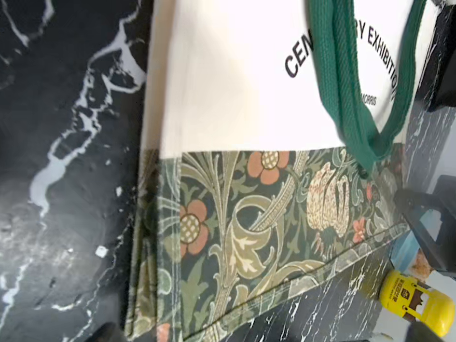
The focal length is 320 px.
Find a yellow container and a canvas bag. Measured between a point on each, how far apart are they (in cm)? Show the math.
Yellow container: at (417, 302), depth ≈ 58.2 cm
Canvas bag: at (263, 210), depth ≈ 21.5 cm
Offset across the image ≈ 35.0 cm
Depth offset = 58.2 - 21.5 = 36.7 cm
Total distance = √(offset across the image² + depth offset²) = √(35.0² + 36.7²) = 50.7 cm
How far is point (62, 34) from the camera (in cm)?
11.6
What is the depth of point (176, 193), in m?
0.152
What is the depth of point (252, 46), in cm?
18.1
